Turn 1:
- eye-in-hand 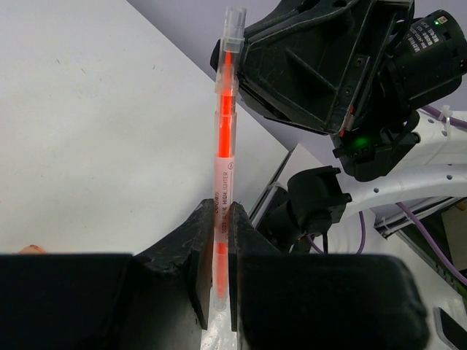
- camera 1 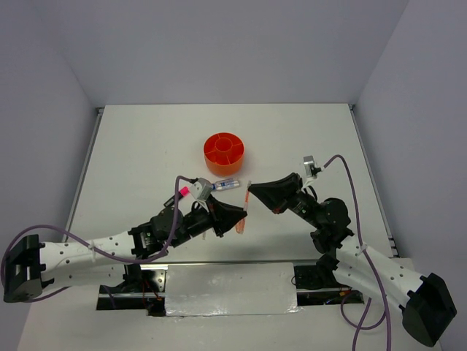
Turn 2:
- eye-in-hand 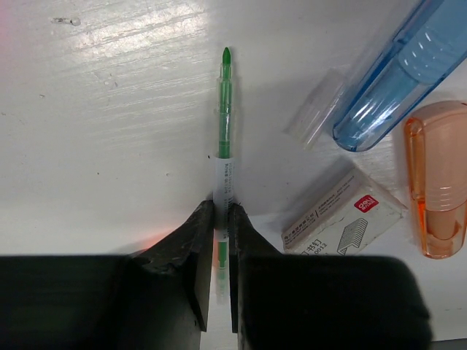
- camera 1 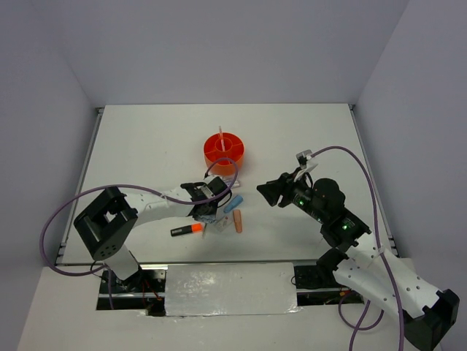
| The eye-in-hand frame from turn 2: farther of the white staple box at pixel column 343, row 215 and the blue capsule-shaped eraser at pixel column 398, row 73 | the white staple box |
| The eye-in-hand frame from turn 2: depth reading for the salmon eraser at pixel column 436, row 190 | 13.1 centimeters |
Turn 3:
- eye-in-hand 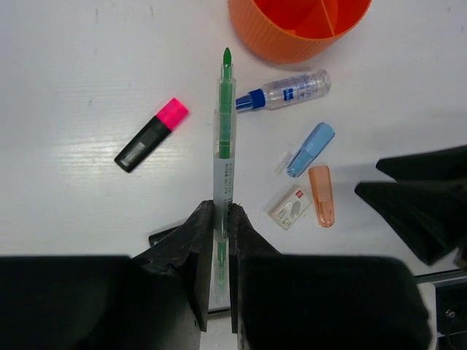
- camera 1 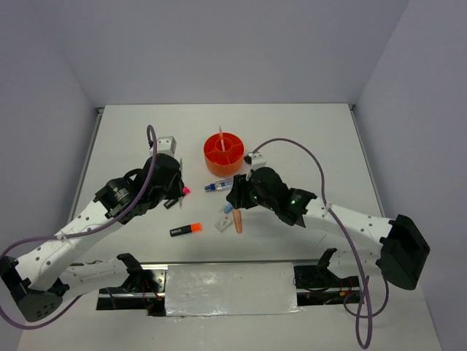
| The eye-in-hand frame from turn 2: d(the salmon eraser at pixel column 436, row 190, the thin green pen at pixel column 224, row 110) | 10.4 centimeters |
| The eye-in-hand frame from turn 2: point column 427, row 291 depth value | 17.6 centimeters |
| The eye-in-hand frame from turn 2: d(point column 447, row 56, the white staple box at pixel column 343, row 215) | 7.3 centimeters |
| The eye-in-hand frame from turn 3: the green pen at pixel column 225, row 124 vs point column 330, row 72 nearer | the green pen at pixel column 225, row 124 |
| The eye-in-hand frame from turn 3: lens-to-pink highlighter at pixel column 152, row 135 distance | 33.7 centimeters |
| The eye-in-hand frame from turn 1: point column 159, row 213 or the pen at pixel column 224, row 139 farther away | point column 159, row 213 |
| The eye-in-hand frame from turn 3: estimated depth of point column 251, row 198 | 37.7 centimeters |
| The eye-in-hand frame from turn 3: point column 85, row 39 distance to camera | 33.5 centimeters |
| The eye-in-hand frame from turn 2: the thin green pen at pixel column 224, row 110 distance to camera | 12.3 centimeters |
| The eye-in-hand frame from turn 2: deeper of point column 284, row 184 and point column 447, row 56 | point column 284, row 184 |
